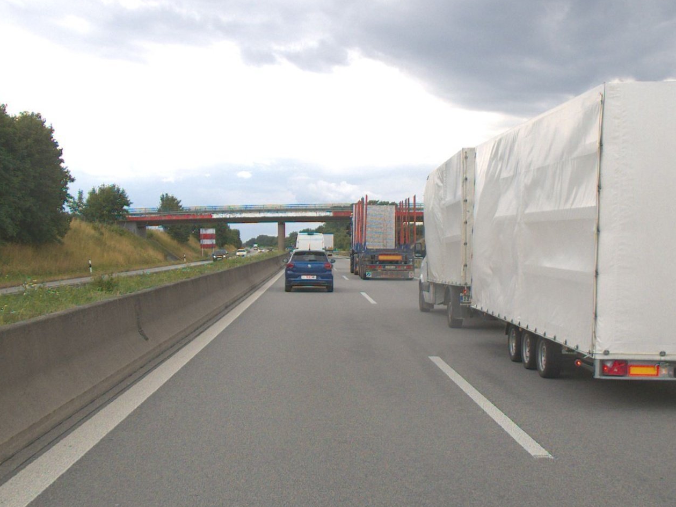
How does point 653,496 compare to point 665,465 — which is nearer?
point 653,496

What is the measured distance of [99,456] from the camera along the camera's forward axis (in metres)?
6.43

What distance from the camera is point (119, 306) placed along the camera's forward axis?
35.6 feet

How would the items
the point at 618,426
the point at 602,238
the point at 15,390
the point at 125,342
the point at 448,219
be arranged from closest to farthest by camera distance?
the point at 15,390 < the point at 618,426 < the point at 602,238 < the point at 125,342 < the point at 448,219

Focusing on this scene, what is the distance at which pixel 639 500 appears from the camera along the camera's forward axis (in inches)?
213

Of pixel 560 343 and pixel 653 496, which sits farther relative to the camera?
pixel 560 343

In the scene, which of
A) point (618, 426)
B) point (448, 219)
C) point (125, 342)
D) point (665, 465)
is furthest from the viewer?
point (448, 219)

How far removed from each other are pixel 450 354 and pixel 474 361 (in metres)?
0.97

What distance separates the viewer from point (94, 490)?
18.3 feet

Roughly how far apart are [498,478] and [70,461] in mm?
3017

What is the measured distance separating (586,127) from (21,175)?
187 ft

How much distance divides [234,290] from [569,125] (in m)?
16.5

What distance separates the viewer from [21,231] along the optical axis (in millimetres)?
65165

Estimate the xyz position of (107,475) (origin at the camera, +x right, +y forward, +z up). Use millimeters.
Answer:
(-1556, 5839, -1424)

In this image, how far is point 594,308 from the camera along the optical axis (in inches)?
338

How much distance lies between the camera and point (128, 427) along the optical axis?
745 cm

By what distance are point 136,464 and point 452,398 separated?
3.78 m

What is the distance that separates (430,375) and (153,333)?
4.29 meters

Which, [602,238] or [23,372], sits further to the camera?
[602,238]

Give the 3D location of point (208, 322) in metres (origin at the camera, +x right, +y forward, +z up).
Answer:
(-2.64, 17.74, -1.35)

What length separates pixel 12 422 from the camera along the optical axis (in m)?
6.48

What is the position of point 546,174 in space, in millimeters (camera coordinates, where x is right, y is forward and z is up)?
(2463, 10247, 885)

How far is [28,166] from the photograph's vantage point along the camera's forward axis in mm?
62178
